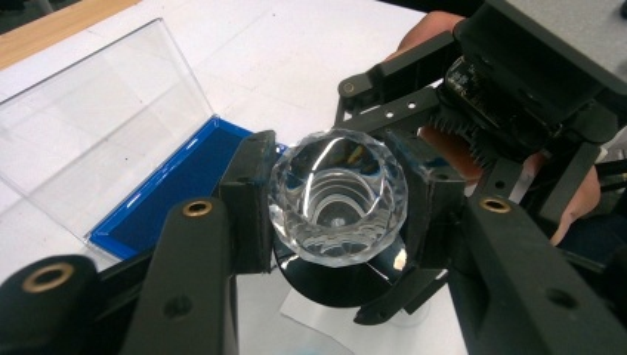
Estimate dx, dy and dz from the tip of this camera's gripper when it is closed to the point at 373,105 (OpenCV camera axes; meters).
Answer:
(0.024, -0.031, 0.049)

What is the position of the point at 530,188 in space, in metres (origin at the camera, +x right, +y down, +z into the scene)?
(0.091, 0.004, 0.134)

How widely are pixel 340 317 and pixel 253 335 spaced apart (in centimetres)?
5.4

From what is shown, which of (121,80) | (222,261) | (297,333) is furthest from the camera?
(121,80)

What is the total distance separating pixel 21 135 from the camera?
6.67 inches

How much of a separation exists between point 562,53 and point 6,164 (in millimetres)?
246

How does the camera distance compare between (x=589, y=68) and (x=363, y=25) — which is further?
(x=363, y=25)

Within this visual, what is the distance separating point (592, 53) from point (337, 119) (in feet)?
0.311

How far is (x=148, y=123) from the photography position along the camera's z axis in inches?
9.90

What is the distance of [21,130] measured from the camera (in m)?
0.169

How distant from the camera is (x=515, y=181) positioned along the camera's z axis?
127mm

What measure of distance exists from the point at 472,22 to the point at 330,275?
9.6 cm

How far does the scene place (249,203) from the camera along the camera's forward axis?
0.080 metres

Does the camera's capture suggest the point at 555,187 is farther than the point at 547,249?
Yes

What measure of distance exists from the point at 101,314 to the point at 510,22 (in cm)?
13.3

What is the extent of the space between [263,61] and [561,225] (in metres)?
0.319

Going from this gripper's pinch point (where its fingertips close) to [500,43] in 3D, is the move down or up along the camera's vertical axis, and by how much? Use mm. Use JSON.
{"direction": "up", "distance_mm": 40}

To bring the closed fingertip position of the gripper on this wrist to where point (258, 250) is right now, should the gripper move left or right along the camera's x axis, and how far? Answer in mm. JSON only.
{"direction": "left", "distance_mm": 20}

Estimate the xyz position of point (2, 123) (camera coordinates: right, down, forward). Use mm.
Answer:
(-158, -28, 162)

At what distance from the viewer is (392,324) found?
0.654ft

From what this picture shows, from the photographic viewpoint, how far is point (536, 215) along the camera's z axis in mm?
118

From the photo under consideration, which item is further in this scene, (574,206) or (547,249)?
(574,206)

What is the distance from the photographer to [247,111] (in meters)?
0.308

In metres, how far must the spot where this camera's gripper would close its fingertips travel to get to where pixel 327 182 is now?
0.019

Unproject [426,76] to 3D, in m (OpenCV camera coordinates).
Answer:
(0.053, -0.048, 0.150)

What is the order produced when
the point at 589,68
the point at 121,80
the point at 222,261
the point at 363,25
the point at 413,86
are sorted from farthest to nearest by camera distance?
the point at 363,25 > the point at 121,80 > the point at 413,86 > the point at 589,68 > the point at 222,261

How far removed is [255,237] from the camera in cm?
8.4
